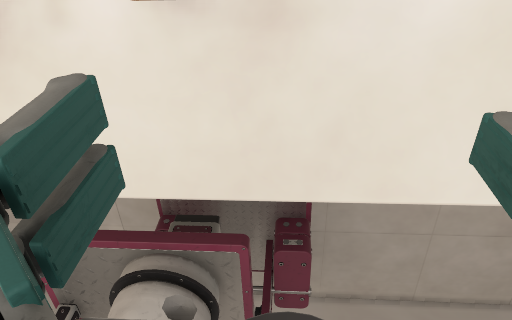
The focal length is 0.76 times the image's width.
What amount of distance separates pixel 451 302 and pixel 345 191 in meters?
1.804

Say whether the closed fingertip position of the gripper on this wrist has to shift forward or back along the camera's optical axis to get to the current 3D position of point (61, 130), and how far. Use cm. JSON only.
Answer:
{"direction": "back", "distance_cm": 2.5}

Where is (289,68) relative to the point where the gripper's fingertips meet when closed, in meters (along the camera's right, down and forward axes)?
(0.021, -0.079, 0.245)

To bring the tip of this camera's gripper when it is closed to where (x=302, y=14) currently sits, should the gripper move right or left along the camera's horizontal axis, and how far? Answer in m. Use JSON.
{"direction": "right", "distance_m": 0.031}

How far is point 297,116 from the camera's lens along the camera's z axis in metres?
0.405

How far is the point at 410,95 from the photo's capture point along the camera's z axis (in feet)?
1.258

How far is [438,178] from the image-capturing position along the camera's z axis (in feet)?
1.430

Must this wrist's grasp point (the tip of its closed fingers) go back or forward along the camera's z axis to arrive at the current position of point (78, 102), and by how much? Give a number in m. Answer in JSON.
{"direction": "back", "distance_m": 0.018}

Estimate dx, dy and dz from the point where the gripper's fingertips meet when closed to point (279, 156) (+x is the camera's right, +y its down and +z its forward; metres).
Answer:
(0.015, 0.004, 0.303)

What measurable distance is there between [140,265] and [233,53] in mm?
360

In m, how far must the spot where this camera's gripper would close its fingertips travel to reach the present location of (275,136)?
0.289

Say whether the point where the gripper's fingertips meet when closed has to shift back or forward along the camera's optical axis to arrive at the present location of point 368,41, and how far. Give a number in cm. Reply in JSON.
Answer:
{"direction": "forward", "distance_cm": 22.5}

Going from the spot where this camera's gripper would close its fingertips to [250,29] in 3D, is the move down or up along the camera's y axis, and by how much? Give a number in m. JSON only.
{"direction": "up", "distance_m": 0.110}

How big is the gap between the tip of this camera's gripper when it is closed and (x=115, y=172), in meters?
0.062

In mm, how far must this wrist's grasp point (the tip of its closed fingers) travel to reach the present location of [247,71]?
262

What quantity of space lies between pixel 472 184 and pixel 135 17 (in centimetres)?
39.1

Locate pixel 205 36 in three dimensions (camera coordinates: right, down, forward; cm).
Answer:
(-4.7, -11.4, 36.6)

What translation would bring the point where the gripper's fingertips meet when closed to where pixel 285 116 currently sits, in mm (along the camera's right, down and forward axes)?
(20, -37, 274)

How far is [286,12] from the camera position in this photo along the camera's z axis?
0.348 m

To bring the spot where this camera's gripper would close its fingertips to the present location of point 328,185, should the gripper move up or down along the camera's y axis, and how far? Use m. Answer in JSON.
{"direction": "down", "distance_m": 0.038}
